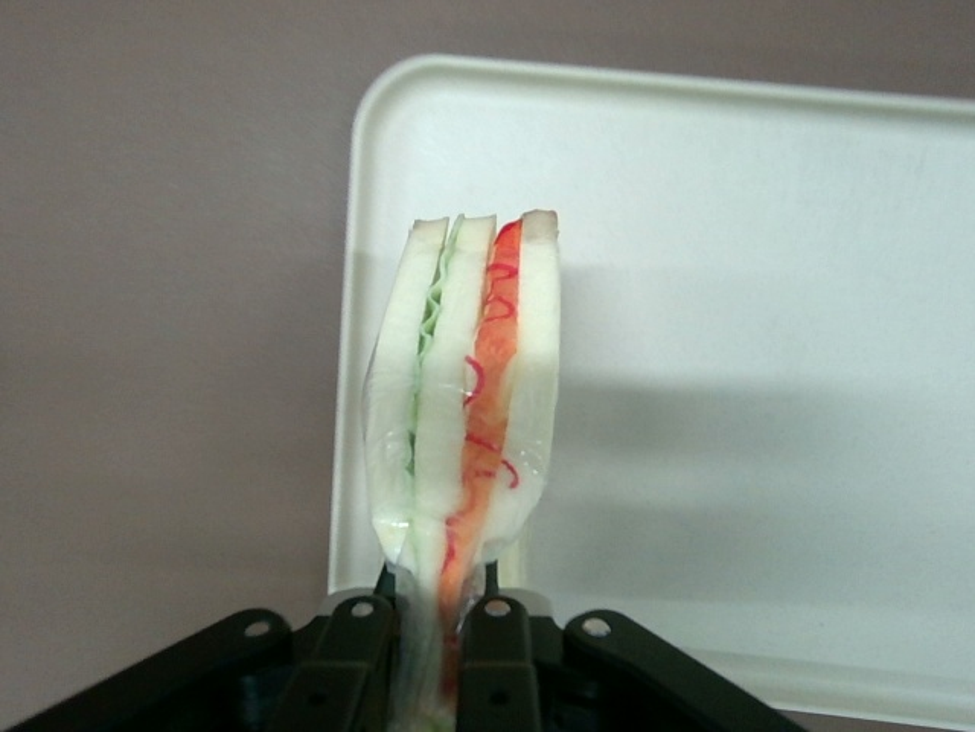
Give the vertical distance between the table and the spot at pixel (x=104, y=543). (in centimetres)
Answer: 0.0 centimetres
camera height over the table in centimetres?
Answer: 26.2 centimetres
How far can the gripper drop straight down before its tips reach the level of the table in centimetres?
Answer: 10.9 centimetres
